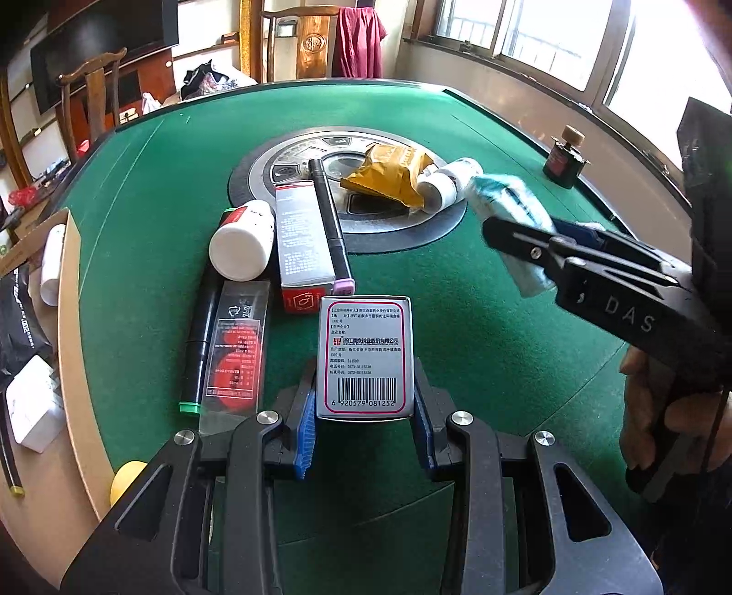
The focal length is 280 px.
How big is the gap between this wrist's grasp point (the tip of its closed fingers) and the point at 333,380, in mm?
38

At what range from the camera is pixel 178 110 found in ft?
1.25

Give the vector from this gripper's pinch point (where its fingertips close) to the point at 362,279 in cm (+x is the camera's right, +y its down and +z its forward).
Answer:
(0.0, -4.7, 4.6)

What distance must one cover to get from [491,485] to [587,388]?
0.524 ft

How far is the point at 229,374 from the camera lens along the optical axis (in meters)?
0.12

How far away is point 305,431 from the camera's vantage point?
0.254 ft

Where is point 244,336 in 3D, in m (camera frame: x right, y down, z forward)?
(-0.059, 0.019, 0.132)

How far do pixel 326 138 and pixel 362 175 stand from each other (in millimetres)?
122

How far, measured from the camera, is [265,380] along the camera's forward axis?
13.3 cm

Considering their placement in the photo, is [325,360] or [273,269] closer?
[325,360]

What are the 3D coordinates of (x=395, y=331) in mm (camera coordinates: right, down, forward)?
(12, 12, 101)

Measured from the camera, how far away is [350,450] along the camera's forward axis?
4.66 inches

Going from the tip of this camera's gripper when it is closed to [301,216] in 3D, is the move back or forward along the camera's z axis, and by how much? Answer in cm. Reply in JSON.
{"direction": "forward", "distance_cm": 3.3}

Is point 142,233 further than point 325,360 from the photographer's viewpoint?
Yes

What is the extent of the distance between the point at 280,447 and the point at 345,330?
47 millimetres

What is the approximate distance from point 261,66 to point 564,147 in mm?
2005

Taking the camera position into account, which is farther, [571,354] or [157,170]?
[157,170]

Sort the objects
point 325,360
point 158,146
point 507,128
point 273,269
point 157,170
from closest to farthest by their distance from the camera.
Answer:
1. point 325,360
2. point 273,269
3. point 157,170
4. point 158,146
5. point 507,128

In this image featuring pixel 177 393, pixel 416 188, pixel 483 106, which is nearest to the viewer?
pixel 177 393

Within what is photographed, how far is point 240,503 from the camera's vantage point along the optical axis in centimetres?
4.6

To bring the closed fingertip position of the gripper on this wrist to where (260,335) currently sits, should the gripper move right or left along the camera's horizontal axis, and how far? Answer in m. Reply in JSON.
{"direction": "left", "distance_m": 0.050}

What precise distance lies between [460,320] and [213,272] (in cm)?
15.2

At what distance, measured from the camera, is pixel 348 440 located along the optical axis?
121 mm

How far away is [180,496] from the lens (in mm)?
44

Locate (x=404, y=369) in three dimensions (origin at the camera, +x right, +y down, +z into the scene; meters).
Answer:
(0.014, 0.025, 0.095)

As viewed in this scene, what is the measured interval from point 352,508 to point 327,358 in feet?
0.24

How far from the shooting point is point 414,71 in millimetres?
1442
